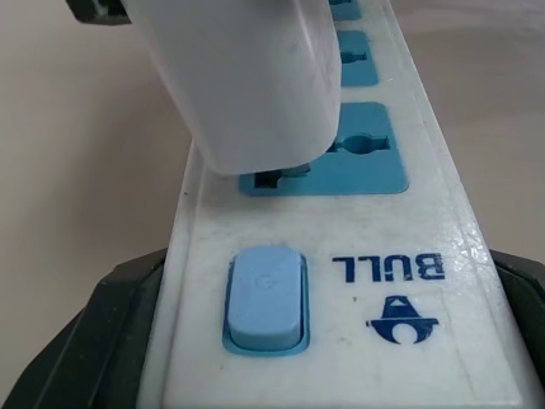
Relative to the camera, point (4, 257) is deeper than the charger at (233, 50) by 63 mm.
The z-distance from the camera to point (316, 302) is 77 mm.
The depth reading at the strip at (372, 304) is 76 mm.
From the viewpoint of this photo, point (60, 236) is 135 mm away.
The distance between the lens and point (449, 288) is 78 mm.
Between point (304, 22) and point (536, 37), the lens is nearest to point (304, 22).
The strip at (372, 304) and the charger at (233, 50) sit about 42 mm from each other.
